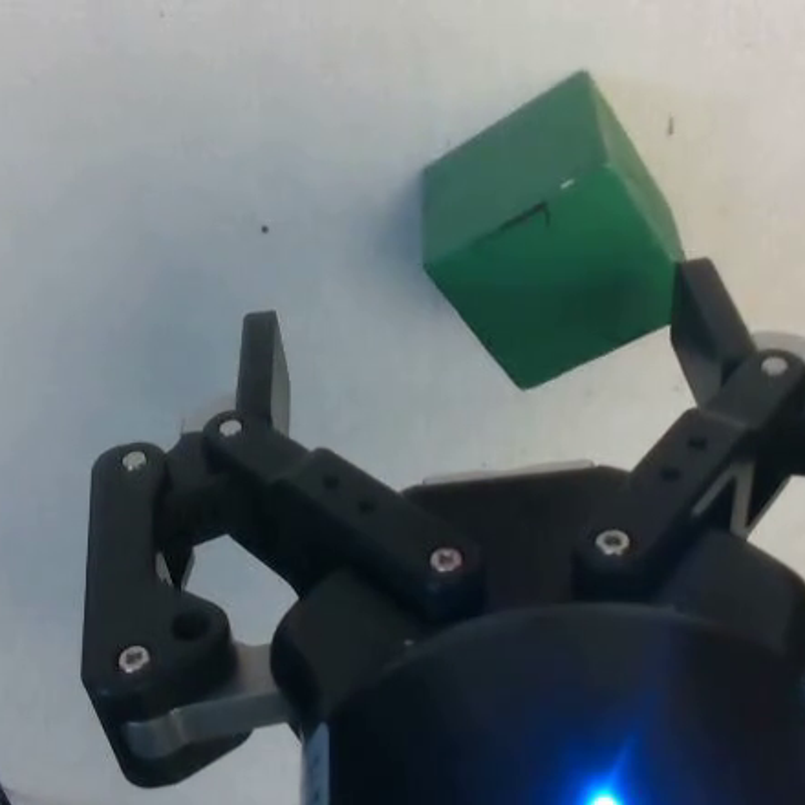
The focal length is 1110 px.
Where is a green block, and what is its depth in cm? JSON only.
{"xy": [549, 233], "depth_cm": 26.2}
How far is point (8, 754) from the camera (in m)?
0.530
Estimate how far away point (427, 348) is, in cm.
34.9
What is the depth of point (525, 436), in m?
0.370
